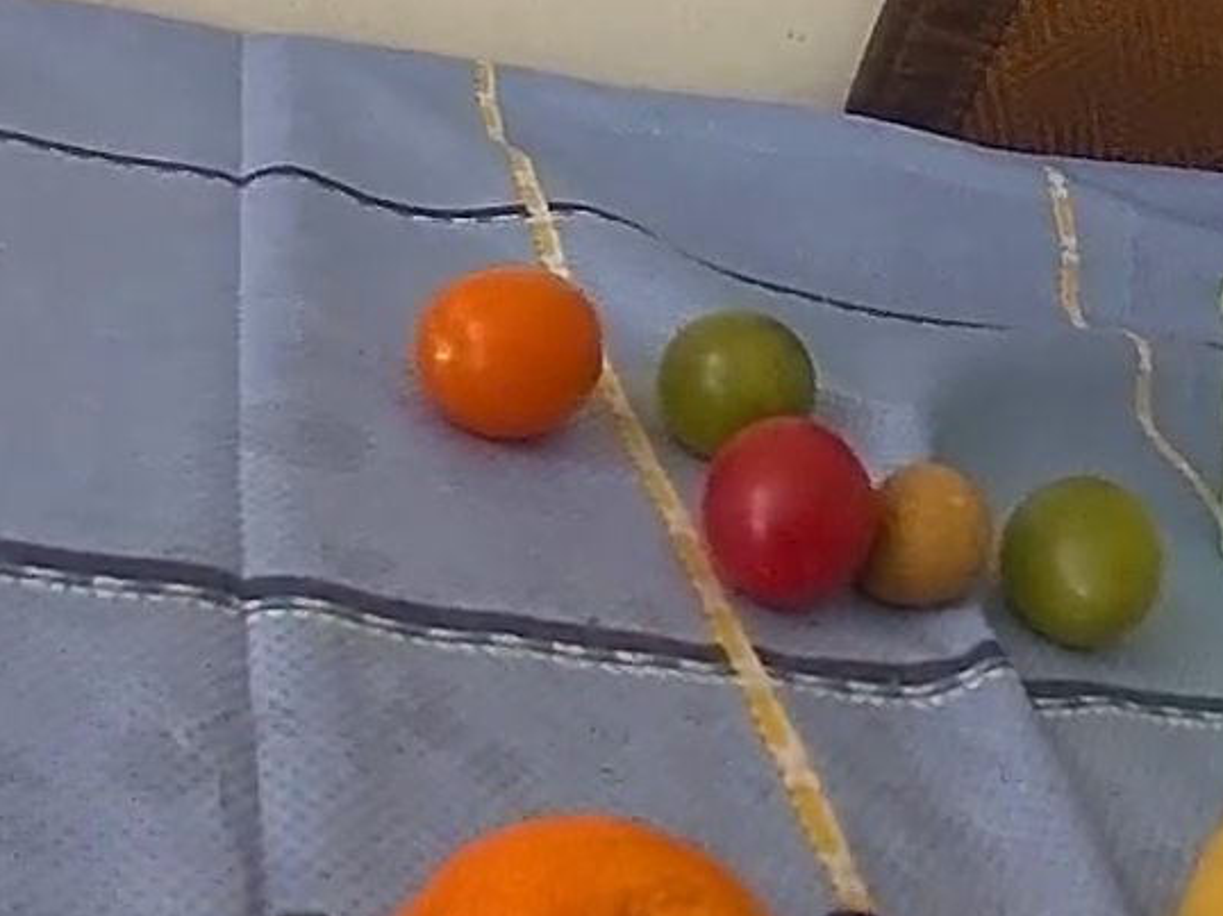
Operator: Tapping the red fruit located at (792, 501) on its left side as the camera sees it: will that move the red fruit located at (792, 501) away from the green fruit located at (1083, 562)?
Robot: No.
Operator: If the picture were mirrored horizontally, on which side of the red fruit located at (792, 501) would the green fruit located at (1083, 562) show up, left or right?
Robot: Left.
